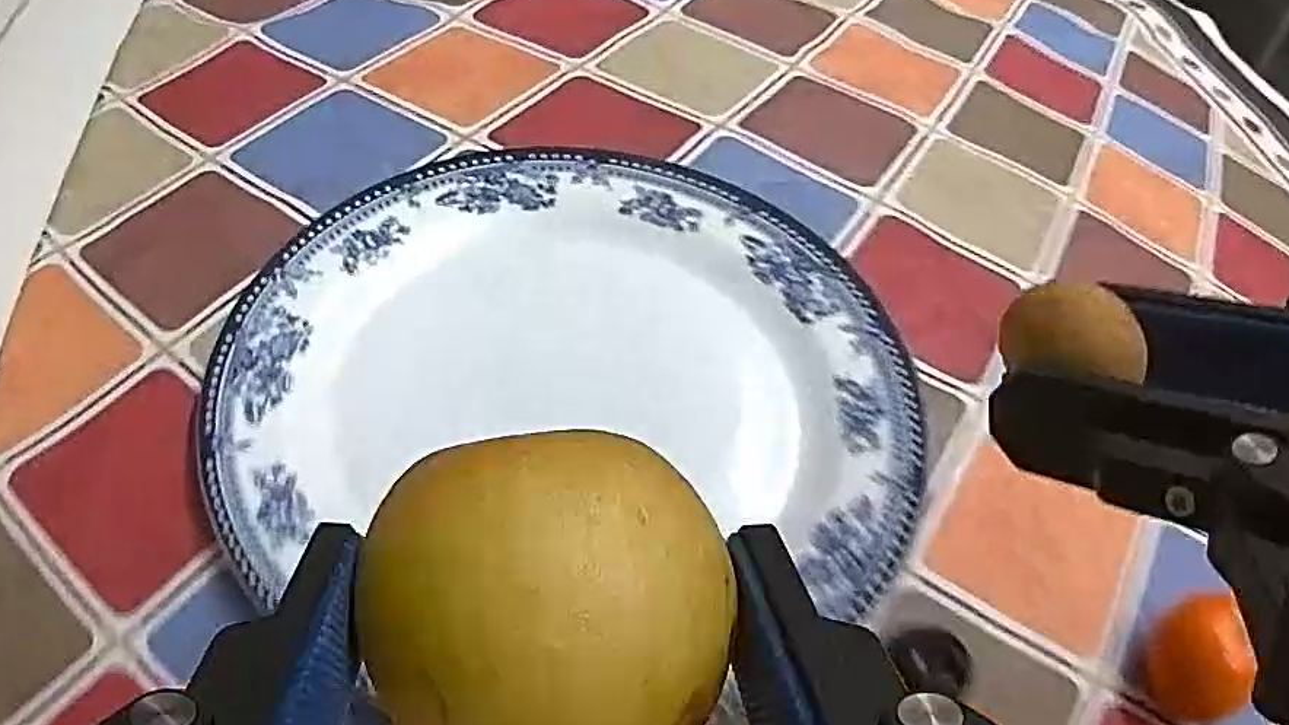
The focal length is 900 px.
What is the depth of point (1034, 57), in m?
0.454
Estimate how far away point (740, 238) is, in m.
0.312
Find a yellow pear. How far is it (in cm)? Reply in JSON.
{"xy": [546, 611], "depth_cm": 8.7}
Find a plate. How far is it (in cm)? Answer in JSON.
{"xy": [407, 260], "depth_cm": 30.4}
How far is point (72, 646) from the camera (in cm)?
20.8
